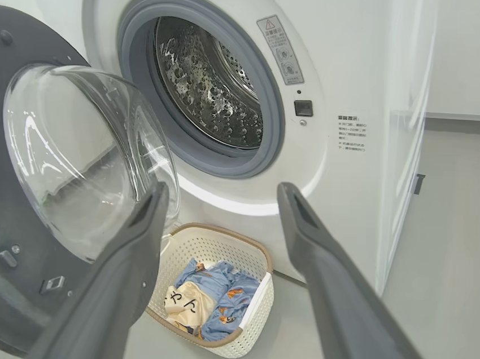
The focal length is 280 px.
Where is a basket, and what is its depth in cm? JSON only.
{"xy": [203, 242], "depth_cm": 73.4}
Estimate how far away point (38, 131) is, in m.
0.29
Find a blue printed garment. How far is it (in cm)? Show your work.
Location: (213, 279)
Endpoints: (184, 268), (231, 284)
Apparent size = sqrt((231 - 184)^2 + (284 - 268)^2) = 50 px
Actual size ≈ 12.0 cm
Depth = focal length * actual size / apparent size = 280 * 12.0 / 50 = 67.2 cm
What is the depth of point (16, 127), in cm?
27.3
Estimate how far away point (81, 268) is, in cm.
29.7
